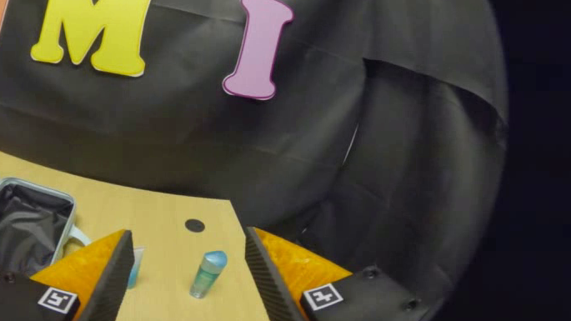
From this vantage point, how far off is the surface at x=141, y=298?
16.8 inches.
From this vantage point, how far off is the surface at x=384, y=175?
35.6 inches.
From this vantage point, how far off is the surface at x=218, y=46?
24.6 inches.
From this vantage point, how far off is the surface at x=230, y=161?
32.2 inches.
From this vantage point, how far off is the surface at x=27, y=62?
17.0 inches.
